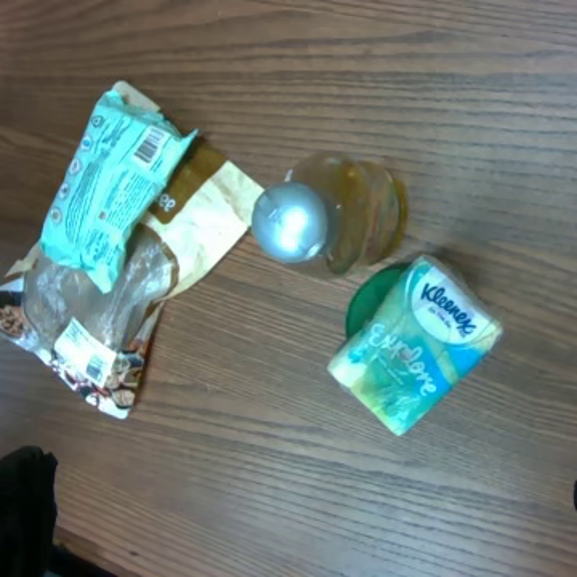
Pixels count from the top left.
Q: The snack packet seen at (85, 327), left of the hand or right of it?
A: Left, as far as I can tell.
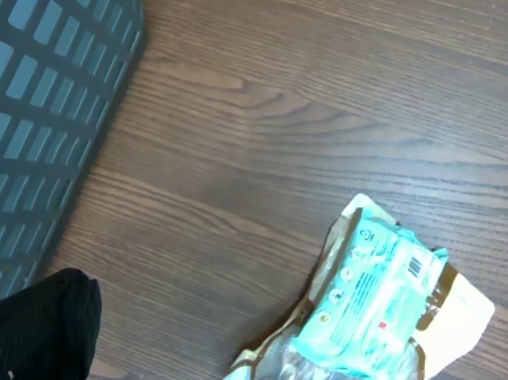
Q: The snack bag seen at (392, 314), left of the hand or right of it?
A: Right, as far as I can tell.
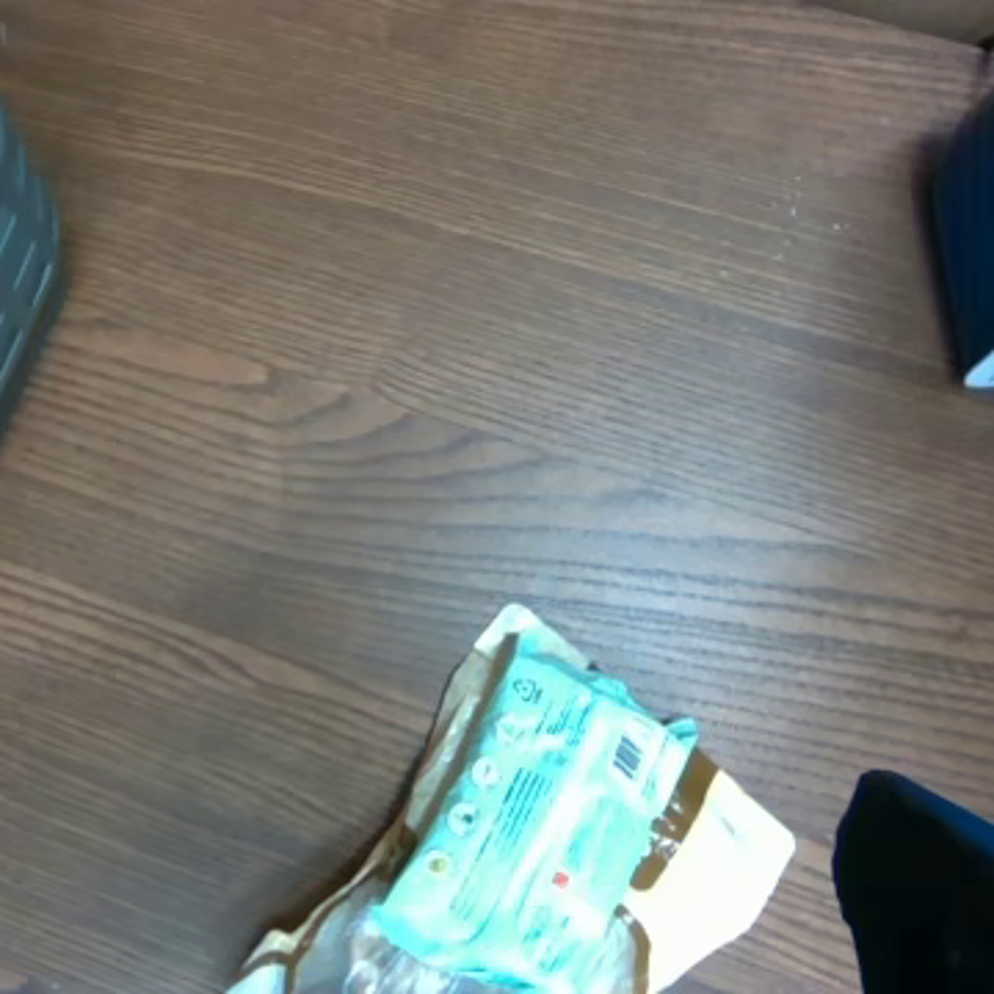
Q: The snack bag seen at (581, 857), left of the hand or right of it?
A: Right, as far as I can tell.
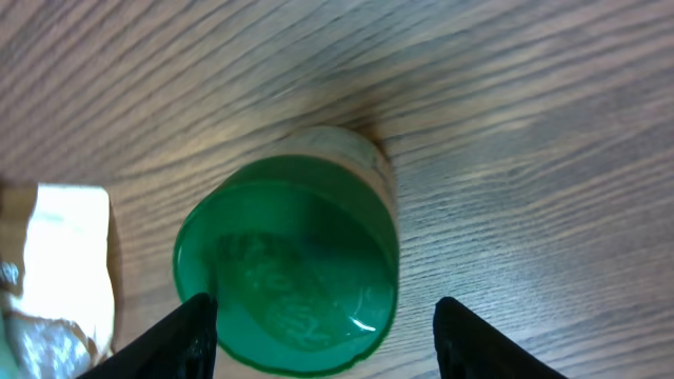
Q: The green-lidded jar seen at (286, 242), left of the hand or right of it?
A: Left, as far as I can tell.
